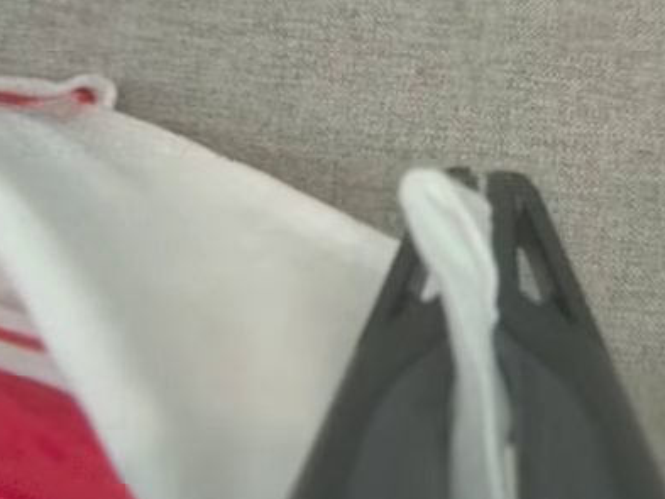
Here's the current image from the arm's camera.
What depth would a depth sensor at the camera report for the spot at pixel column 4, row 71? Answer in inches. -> 6.7 inches
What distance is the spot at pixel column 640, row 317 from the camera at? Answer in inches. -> 5.9 inches
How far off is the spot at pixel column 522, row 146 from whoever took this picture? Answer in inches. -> 6.0 inches
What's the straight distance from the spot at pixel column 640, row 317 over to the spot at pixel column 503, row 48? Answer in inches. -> 2.2 inches
